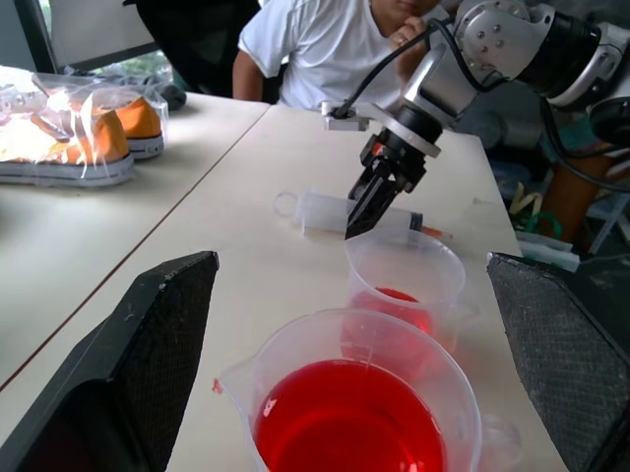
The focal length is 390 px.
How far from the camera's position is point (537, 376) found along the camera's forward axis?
7.8 cm

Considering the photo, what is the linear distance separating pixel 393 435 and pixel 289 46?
95.8 centimetres

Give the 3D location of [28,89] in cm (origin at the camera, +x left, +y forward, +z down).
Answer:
(32.7, 43.5, -16.6)

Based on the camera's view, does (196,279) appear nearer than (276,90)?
Yes

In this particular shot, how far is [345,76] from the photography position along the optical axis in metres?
0.962

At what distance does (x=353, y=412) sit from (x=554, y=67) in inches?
11.97

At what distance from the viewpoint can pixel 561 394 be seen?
0.230 feet

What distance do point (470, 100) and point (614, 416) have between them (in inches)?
12.66

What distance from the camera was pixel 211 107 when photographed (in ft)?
2.222

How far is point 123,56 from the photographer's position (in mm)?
1025

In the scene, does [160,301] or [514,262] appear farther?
[514,262]

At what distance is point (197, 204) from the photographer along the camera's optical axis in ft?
1.438

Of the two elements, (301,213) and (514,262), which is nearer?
(514,262)

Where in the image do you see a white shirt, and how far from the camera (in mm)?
(336, 48), 929 mm

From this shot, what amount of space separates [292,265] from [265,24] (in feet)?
2.629

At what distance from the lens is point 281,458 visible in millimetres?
184

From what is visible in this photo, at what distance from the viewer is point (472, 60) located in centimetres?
31.5

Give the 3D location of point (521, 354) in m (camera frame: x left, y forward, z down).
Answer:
(-0.045, 0.085, 0.026)
